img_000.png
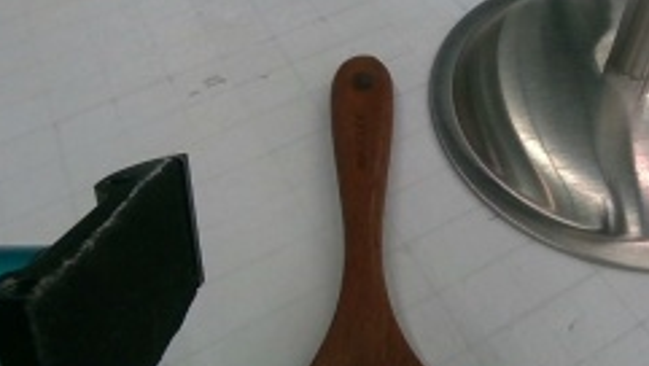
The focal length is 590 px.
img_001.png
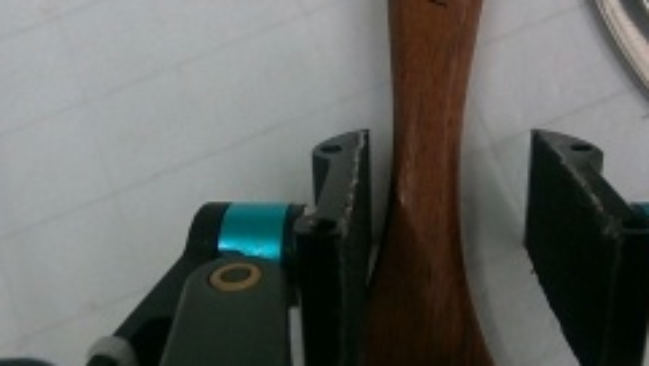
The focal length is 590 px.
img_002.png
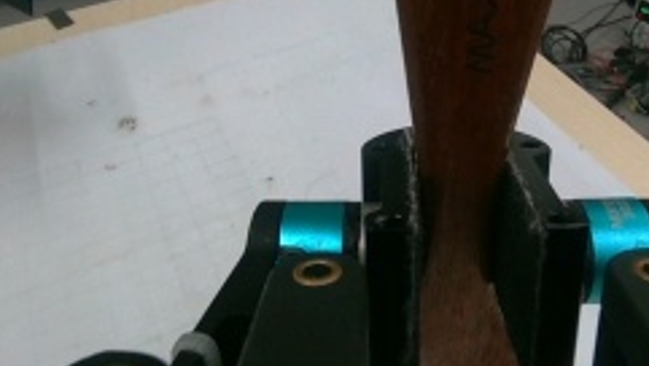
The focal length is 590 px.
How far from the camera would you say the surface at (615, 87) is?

roughly 1.559 metres

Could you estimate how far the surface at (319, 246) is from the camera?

roughly 0.083 metres

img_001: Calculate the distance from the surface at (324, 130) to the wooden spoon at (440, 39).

roughly 0.028 metres

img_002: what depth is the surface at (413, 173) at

roughly 0.090 metres

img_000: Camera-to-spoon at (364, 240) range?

roughly 0.178 metres

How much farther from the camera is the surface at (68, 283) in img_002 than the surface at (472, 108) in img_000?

0.219 metres

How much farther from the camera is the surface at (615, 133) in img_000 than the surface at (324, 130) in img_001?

0.082 metres

